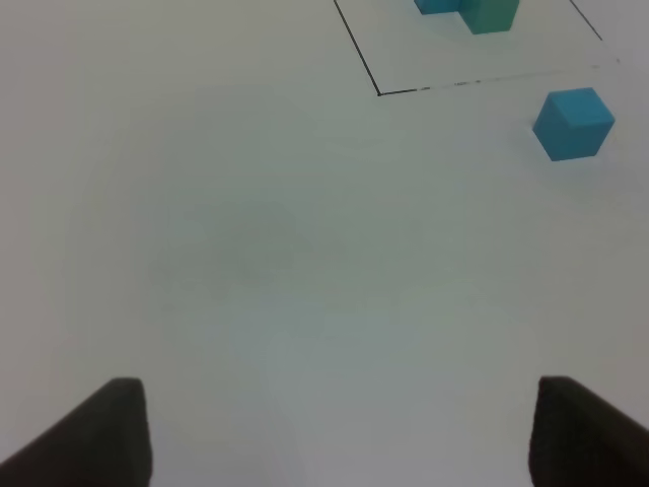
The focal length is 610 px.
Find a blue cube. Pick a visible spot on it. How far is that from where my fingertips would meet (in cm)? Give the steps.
Where the fingertips would meet: at (346, 397), depth ≈ 12.4 cm
Blue cube: at (573, 123), depth ≈ 46.3 cm
Ahead = object depth - fingertip depth = 46.3 - 12.4 = 33.9 cm
Right of the fingertips ≈ 17.8 cm
Down from the fingertips ≈ -12.3 cm
Straight-line distance = sqrt(ahead^2 + right^2 + down^2) = sqrt(33.9^2 + 17.8^2 + (-12.3)^2) = 40.2 cm
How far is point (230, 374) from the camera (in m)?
0.359
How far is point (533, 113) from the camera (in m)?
0.528
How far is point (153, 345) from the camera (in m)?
0.367
